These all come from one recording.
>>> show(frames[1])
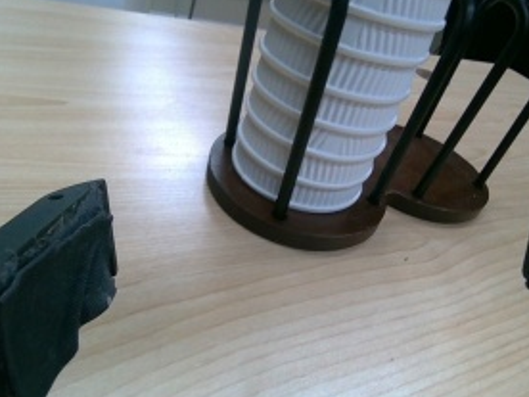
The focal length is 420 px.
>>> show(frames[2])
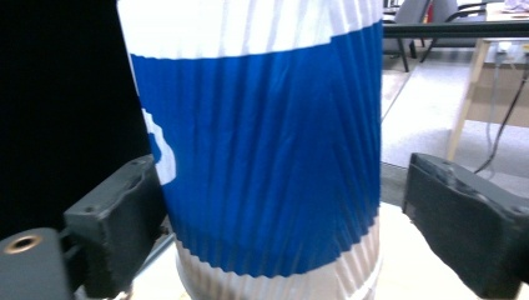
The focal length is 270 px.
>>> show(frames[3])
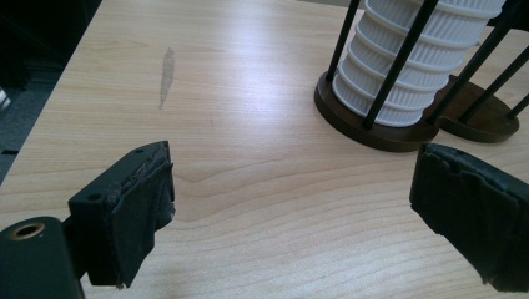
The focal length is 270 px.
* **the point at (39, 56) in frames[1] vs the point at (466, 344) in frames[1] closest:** The point at (466, 344) in frames[1]
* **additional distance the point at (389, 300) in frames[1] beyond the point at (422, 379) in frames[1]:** 0.030 metres
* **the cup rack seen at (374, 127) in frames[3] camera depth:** 0.205 metres
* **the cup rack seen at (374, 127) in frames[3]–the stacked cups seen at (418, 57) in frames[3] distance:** 0.056 metres
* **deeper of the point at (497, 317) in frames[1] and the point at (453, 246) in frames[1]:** The point at (453, 246) in frames[1]
